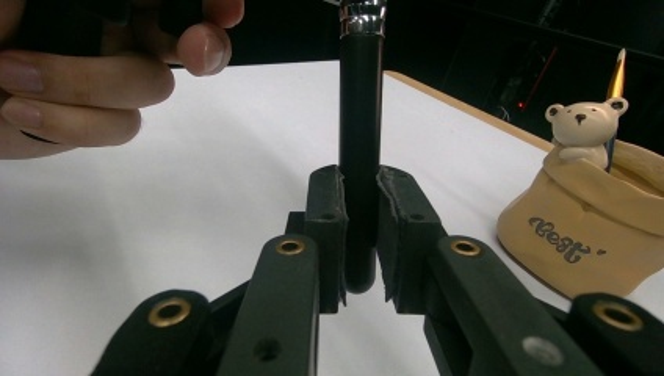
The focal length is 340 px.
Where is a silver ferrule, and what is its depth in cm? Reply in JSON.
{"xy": [362, 18], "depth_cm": 7.9}
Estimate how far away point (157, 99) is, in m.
0.143
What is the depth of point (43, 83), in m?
0.118
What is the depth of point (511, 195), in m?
0.292
